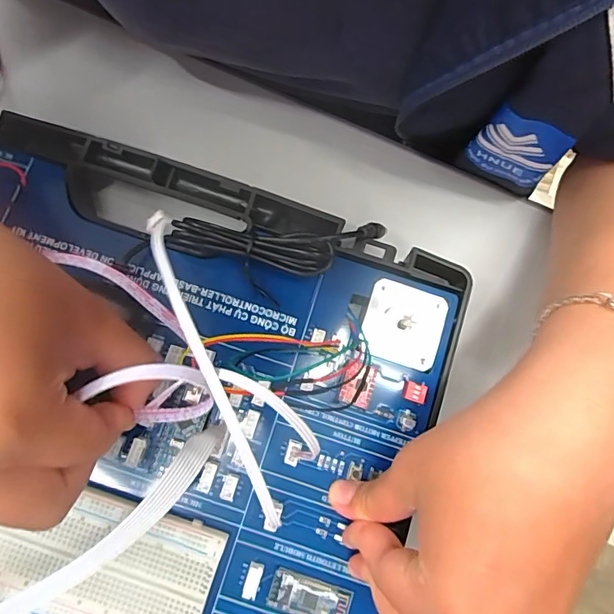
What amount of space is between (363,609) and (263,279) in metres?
0.167

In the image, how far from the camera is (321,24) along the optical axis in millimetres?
208

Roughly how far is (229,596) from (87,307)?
0.152 m

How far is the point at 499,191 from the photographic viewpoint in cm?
31.2

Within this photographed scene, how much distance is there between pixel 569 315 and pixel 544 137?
98 millimetres

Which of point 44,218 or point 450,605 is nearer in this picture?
point 450,605

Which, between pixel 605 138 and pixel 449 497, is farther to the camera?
pixel 605 138

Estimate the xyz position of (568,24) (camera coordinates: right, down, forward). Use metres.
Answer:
(0.094, -0.102, 0.164)

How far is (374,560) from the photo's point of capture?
0.650 feet

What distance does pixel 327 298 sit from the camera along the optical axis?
0.837 ft

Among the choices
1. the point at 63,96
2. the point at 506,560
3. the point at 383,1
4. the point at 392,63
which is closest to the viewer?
the point at 506,560

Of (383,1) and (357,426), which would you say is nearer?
(383,1)

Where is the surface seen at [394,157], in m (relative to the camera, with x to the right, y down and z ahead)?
(0.060, -0.103, 0.316)

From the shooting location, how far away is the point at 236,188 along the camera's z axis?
0.849ft

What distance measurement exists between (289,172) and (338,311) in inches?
4.64

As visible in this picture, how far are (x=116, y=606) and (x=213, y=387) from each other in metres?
0.124

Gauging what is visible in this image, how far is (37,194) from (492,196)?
27.9 centimetres

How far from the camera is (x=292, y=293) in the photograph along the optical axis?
0.835 feet

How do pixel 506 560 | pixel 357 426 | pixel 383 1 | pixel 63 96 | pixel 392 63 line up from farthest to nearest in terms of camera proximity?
pixel 63 96 → pixel 357 426 → pixel 392 63 → pixel 383 1 → pixel 506 560

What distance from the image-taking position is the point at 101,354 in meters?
0.188

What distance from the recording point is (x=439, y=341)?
0.253 meters

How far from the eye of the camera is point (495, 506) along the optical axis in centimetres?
15.3

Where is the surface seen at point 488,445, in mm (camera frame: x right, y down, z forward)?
(61, 46, 159)
